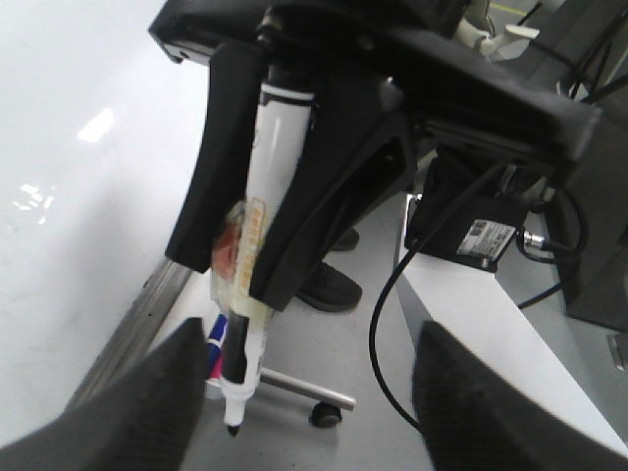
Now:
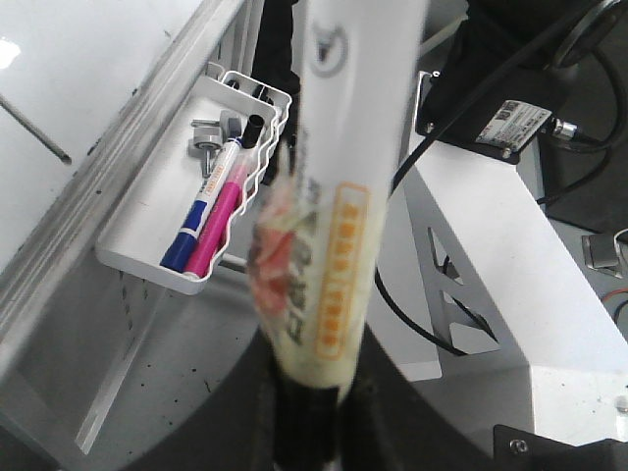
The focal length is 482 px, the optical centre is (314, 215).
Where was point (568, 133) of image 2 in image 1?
[538, 244]
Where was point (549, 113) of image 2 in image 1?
[513, 229]
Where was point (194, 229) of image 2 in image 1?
[218, 339]
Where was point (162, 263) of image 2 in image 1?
hidden
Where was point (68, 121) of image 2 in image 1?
[131, 264]
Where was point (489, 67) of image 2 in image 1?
[456, 196]
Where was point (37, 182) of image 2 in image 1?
[110, 309]
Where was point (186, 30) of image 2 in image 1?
hidden
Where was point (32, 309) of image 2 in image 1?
hidden
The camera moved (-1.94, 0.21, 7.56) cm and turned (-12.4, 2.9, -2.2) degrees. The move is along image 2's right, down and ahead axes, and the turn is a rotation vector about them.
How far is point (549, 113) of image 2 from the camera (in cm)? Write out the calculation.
Same point in image 1: (513, 229)
Lens distortion: small
Corrected for the turn = (513, 229) rotated by (12.4, -2.9, 2.2) degrees = (489, 132)
Shift in x = 489 - 549 = -60 px
Pixels from centre = 489 - 314 = 175 px
Depth = (focal length * move right - pixels from centre * move ahead) / shift = (482 * (-1.94) - 175 * 7.56) / (-60) = (-935.08 - 1323) / (-60) = -2258.08 / (-60) = 37.6 cm
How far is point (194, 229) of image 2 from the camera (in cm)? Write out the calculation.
Same point in image 1: (218, 339)
Lens distortion: small
Corrected for the turn = (218, 339) rotated by (12.4, -2.9, 2.2) degrees = (193, 229)
Shift in x = 193 - 194 = -1 px, too small to triangulate
Depth by eye ~ 36.7 cm
